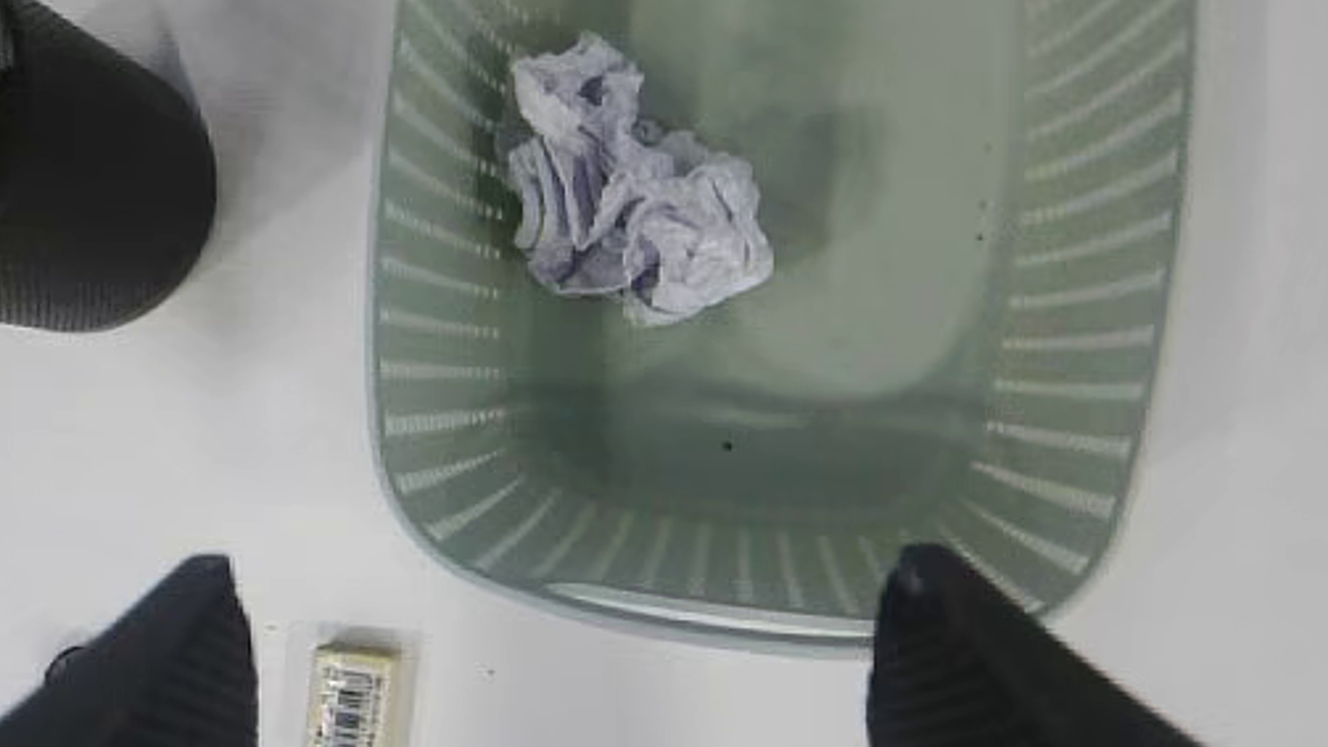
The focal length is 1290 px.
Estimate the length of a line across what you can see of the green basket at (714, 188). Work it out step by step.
True size: about 15.7 cm
Opposite edges: (378, 188), (1181, 188)
Apparent size = 1181 - 378 = 803 px
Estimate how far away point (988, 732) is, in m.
0.09
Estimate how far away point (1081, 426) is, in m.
0.27
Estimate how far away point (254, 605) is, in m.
0.36
